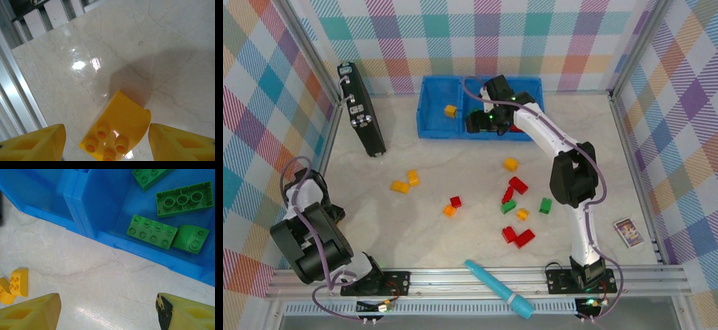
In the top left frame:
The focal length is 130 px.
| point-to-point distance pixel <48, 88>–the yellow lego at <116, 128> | 9 cm. |
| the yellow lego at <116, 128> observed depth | 9 cm. |
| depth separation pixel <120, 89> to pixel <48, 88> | 2 cm. |
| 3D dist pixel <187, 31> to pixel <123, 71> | 6 cm. |
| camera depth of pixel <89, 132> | 10 cm. |
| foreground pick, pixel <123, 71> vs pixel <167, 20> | Pixel <167, 20>. |
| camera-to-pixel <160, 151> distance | 8 cm. |
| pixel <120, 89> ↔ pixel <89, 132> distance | 5 cm. |
